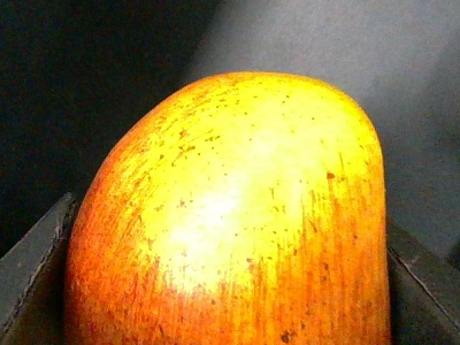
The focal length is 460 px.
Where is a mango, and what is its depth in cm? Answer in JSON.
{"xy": [231, 221], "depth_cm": 6.8}
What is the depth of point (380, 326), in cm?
7.3
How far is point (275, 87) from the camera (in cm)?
8.3
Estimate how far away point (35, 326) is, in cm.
7.2
